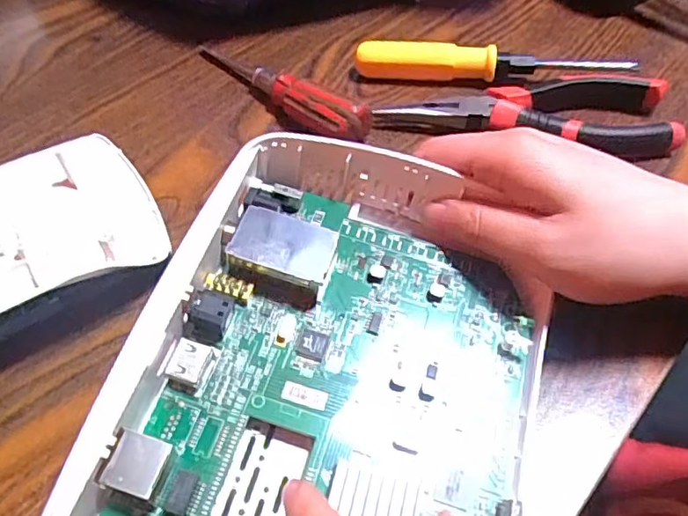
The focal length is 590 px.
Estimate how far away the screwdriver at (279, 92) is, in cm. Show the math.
Edges: (198, 51), (372, 125)
True size across the line of sight ≈ 10.7 cm
Size in the image = √((372 − 198)² + (125 − 51)²) = 189 px
Distance from the camera = focal length × true size ÷ size in the image = 590 × 10.7 ÷ 189 = 33.4 cm
